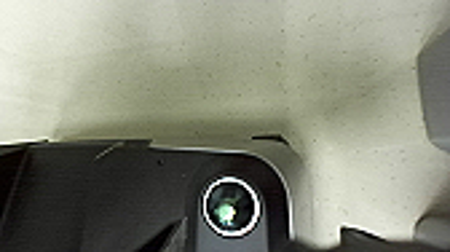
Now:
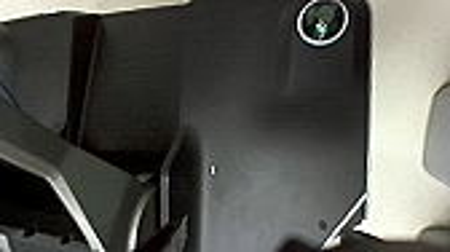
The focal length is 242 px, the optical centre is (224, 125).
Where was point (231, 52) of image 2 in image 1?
[129, 231]
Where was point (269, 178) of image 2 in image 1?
out of view
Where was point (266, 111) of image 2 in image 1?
out of view
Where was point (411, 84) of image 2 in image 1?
[384, 215]
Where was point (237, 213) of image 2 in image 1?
out of view
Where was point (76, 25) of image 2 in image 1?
out of view
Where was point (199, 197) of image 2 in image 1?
out of view
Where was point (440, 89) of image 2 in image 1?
[420, 223]
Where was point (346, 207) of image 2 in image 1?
out of view
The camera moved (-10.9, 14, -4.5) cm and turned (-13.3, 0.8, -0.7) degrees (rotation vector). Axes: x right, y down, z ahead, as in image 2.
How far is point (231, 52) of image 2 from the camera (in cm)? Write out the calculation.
In image 1: (129, 231)
Lens distortion: small
With the camera's turn undone = (129, 231) rotated by (13.3, -0.8, 0.7) degrees = (131, 169)
Parallax in y = 169 - 52 = 117 px
Pixels from centre = 169 - 125 = 44 px
Depth = (focal length * move down - pixels from centre * move ahead) / parallax = (242 * 14 - 44 * (-4.5)) / 117 = (3388 - (-198)) / 117 = 3586 / 117 = 30.6 cm
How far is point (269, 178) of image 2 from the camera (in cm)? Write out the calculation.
In image 1: out of view, so can't triangulate
Depth by eye ≈ 29.4 cm
